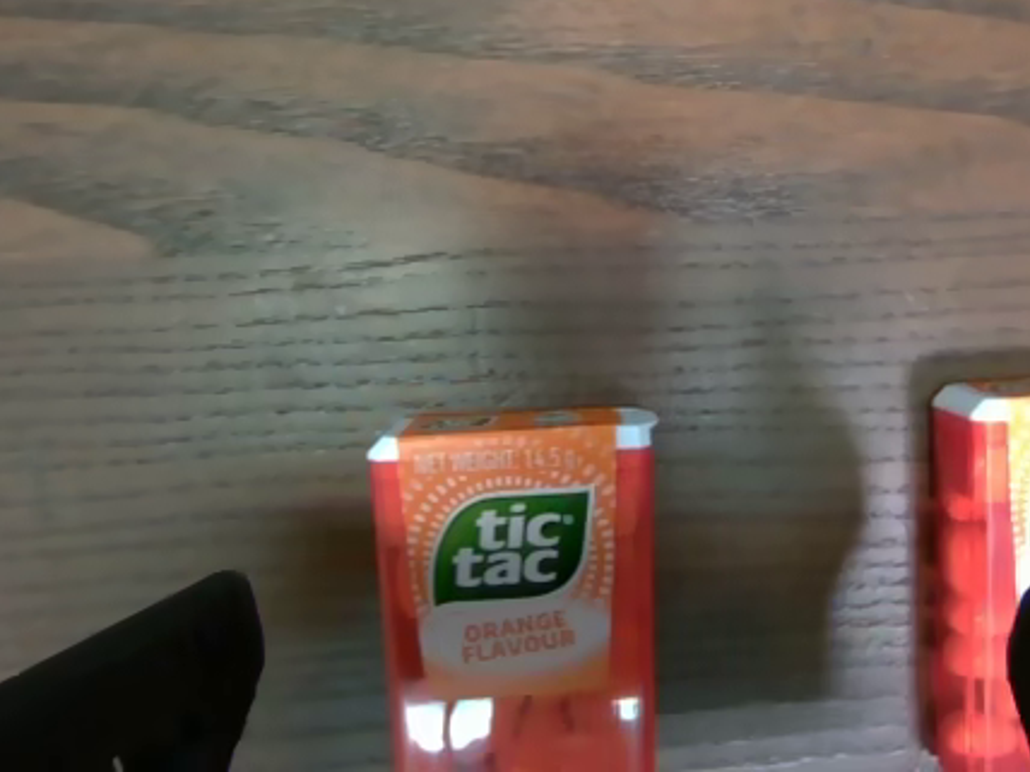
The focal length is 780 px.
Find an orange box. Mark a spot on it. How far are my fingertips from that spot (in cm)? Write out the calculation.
Where the fingertips would meet: pixel (621, 629), depth ~ 9.6 cm
Orange box: pixel (508, 487), depth ~ 10.6 cm
Ahead = object depth - fingertip depth = 10.6 - 9.6 = 1.0 cm
Right of the fingertips ~ -1.5 cm
Down from the fingertips ~ -1.6 cm
Distance = sqrt(ahead**2 + right**2 + down**2) = sqrt(1.0**2 + (-1.5)**2 + (-1.6)**2) = 2.4 cm
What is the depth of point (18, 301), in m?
0.11
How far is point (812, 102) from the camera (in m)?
0.12
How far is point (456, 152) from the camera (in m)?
0.12
